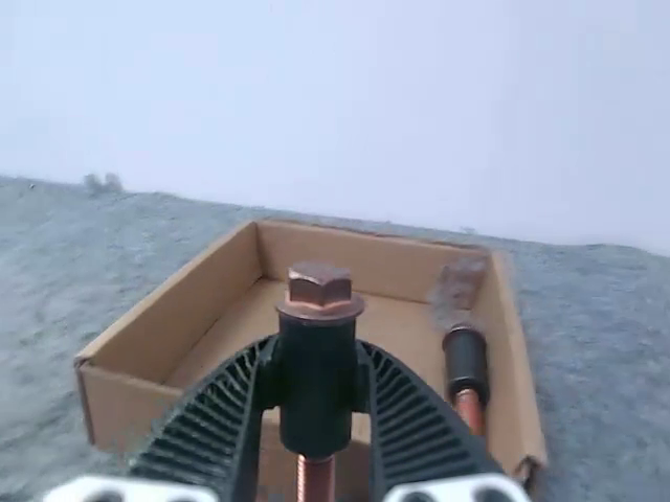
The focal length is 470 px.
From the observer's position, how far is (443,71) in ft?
1.19

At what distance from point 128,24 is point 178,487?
442mm

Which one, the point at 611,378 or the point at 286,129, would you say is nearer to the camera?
the point at 611,378

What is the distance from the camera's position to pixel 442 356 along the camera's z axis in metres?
0.27

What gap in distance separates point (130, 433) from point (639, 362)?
0.25 m

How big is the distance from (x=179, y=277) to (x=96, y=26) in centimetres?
31.1

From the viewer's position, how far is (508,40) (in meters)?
0.34

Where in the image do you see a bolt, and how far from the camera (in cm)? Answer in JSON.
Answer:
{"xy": [318, 290], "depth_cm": 10.8}

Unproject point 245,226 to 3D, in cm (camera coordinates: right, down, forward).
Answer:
(-6.5, -1.7, 30.6)

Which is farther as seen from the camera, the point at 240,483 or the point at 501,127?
the point at 501,127

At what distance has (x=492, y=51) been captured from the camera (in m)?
0.35

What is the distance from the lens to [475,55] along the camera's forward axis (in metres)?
0.35

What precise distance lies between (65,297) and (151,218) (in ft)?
0.44

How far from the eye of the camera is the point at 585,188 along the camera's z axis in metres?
0.37

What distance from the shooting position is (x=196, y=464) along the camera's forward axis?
7.9 cm

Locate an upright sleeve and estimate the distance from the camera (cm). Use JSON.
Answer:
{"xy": [316, 381], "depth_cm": 11.2}

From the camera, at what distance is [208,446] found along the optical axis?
3.31 inches

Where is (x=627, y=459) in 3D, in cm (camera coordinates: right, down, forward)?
(11.7, 8.6, 19.5)

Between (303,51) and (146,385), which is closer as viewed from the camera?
(146,385)
